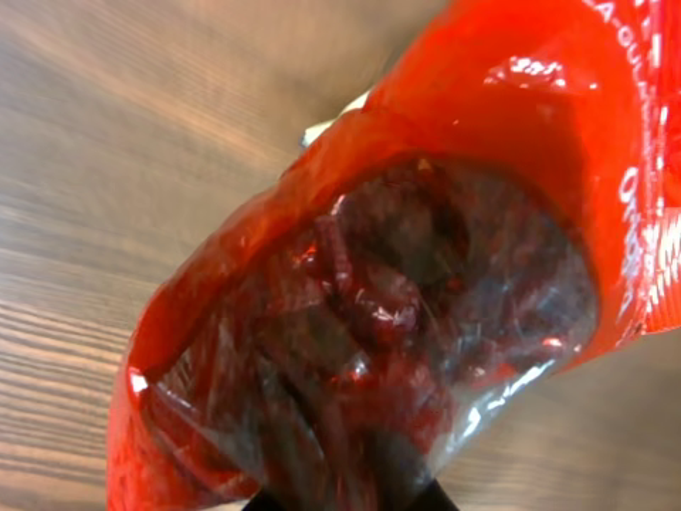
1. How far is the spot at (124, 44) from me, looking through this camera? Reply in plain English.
In camera coordinates, the spot at (124, 44) has a depth of 0.22 m.
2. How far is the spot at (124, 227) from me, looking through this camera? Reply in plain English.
In camera coordinates, the spot at (124, 227) has a depth of 0.25 m.
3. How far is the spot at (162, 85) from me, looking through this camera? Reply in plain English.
In camera coordinates, the spot at (162, 85) has a depth of 0.24 m.
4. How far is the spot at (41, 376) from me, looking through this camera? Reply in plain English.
In camera coordinates, the spot at (41, 376) has a depth of 0.27 m.
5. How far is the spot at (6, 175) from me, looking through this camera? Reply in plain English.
In camera coordinates, the spot at (6, 175) has a depth of 0.22 m.
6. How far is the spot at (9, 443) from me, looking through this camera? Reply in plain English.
In camera coordinates, the spot at (9, 443) has a depth of 0.27 m.
